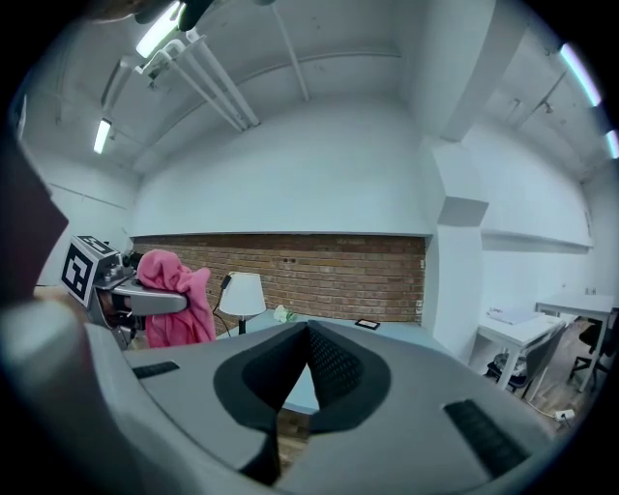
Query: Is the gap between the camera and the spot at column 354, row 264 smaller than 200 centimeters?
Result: yes
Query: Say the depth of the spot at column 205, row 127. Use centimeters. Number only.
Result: 159.2
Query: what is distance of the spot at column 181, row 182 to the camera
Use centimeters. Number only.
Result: 158.5
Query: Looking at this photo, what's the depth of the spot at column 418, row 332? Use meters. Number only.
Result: 0.738
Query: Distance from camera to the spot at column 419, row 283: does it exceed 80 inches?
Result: no
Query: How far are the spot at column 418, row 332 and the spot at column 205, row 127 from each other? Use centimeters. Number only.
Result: 345.5
